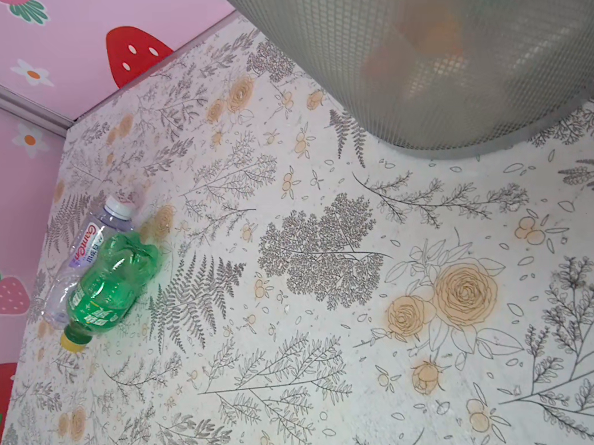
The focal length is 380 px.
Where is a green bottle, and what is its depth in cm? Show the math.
Pixel: (105, 295)
Edge pixels: (66, 349), (141, 242)
Span in the image = sqrt((141 - 66)^2 + (349 - 242)^2) = 131 px
Real span: about 16.0 cm
Depth = focal length * real span / span in the image = 380 * 16.0 / 131 = 46.4 cm
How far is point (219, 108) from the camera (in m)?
0.457
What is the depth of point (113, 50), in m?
0.601
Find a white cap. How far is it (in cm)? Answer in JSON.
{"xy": [113, 205], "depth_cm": 47.8}
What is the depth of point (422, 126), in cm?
23.6
